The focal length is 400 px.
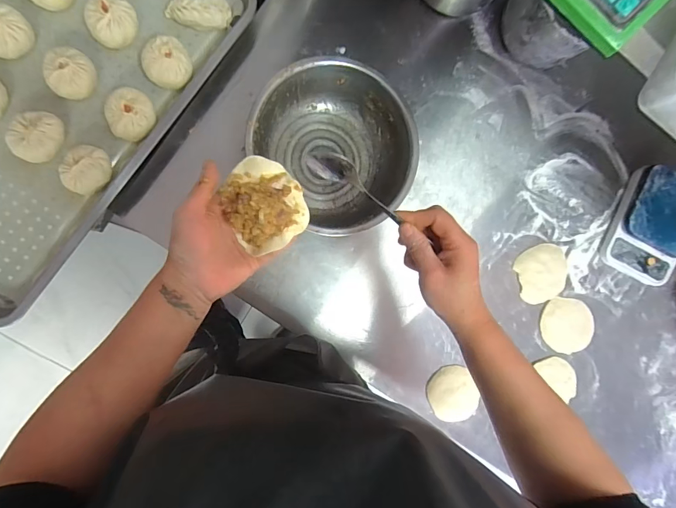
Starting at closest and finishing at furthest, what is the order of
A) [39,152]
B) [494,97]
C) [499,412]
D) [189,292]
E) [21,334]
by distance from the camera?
[189,292] → [499,412] → [39,152] → [494,97] → [21,334]

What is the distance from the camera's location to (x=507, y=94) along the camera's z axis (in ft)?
2.34

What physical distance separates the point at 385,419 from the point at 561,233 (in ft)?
1.90

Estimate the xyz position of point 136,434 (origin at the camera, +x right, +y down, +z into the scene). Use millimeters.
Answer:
(-128, 114, 236)

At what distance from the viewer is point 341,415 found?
293 mm

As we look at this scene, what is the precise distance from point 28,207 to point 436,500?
619mm

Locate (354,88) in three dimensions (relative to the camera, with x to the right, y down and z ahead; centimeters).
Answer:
(2.1, -24.0, 61.2)

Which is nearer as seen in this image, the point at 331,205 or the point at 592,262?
the point at 331,205

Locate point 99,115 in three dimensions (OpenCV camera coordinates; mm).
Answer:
(-343, -198, 562)

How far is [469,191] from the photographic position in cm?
68.9

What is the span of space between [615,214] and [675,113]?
0.34 m

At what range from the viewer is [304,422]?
10.96 inches

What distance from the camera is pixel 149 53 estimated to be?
54.5cm

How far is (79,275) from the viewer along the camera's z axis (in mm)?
1330

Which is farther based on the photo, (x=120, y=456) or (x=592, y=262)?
(x=592, y=262)

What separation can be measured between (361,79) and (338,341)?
393 millimetres

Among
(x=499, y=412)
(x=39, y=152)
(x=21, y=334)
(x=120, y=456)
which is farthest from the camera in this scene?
(x=21, y=334)

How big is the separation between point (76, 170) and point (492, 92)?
64.9 cm

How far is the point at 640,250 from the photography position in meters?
0.73

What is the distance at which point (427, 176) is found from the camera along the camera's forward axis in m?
0.68

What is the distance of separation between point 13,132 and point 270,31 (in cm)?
48.2

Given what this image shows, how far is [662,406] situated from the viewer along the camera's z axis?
0.77 m

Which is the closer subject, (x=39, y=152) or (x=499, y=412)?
(x=499, y=412)
